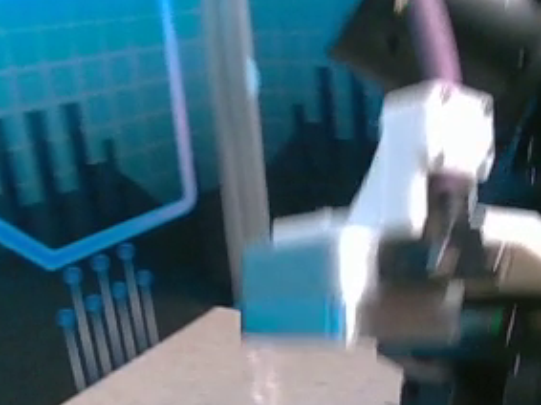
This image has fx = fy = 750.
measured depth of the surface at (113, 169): 82 cm.
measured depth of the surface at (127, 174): 83 cm.
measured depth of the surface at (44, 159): 75 cm.
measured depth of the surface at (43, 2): 73 cm.
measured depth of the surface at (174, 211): 90 cm.
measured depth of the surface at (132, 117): 83 cm.
